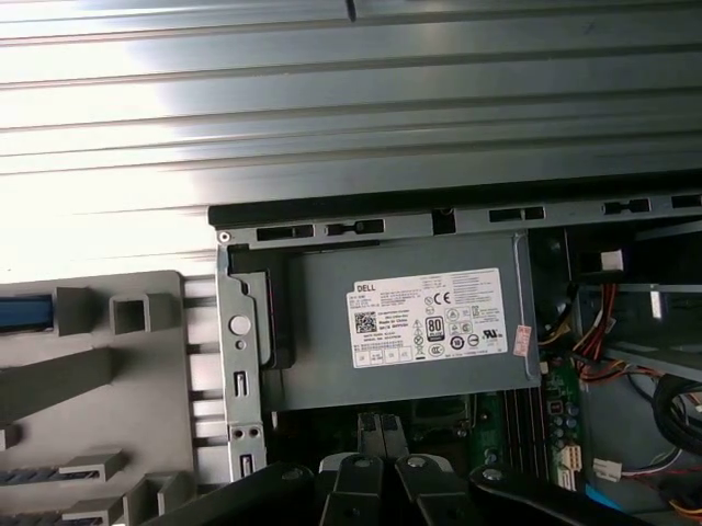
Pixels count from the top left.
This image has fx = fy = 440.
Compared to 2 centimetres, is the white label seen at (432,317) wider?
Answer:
Yes.
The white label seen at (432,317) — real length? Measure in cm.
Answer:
7.7
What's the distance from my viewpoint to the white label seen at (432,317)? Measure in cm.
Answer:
21.5
